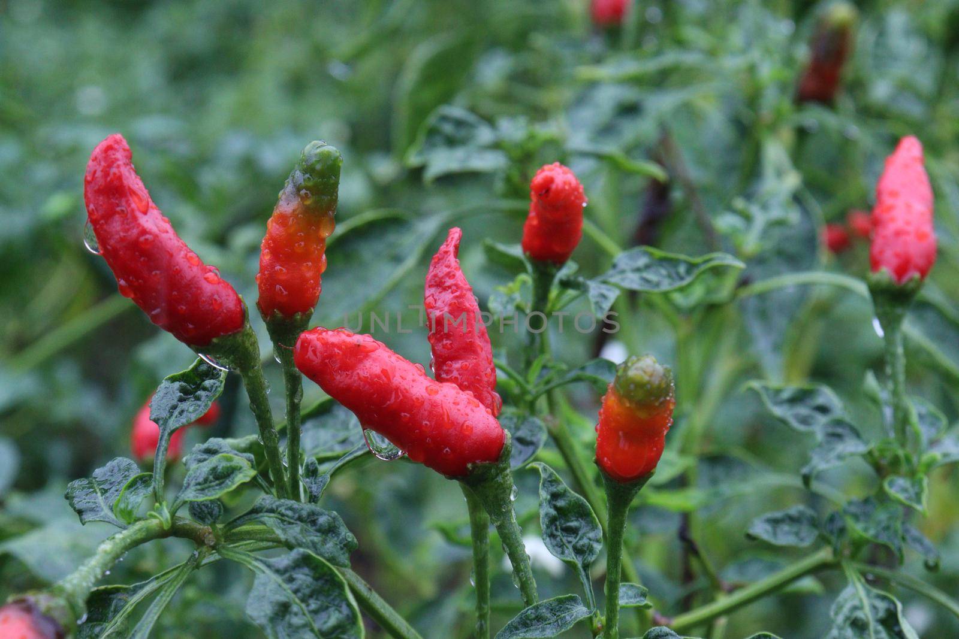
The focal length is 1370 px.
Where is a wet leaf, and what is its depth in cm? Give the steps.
Position in the image: (786, 527)
Edges: (746, 533), (818, 525)
Size in the image = sqrt((818 - 746)^2 + (533 - 525)^2) = 72 px
True size: about 1.4 cm
Depth = focal length * true size / size in the image = 1370 * 1.4 / 72 = 26.6 cm
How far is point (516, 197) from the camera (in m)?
0.327
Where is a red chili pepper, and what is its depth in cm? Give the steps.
Position in the image: (154, 254)
Edges: (91, 156), (214, 338)
Size in the image = sqrt((214 - 91)^2 + (338 - 156)^2) = 220 px
True size: about 3.3 cm
Depth = focal length * true size / size in the image = 1370 * 3.3 / 220 = 20.6 cm
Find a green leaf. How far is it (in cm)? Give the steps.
Position in the image: (663, 269)
Edges: (596, 279), (741, 263)
Size in the image = sqrt((741 - 596)^2 + (279 - 263)^2) = 146 px
True size: about 2.7 cm
Depth = focal length * true size / size in the image = 1370 * 2.7 / 146 = 25.3 cm
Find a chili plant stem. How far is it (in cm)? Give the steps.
Position in the image: (118, 550)
Edges: (57, 592), (189, 521)
Size in the image = sqrt((189 - 57)^2 + (592 - 521)^2) = 150 px
True size: about 2.2 cm
Depth = focal length * true size / size in the image = 1370 * 2.2 / 150 = 20.1 cm
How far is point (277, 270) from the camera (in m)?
0.215
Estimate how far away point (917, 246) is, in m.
0.269
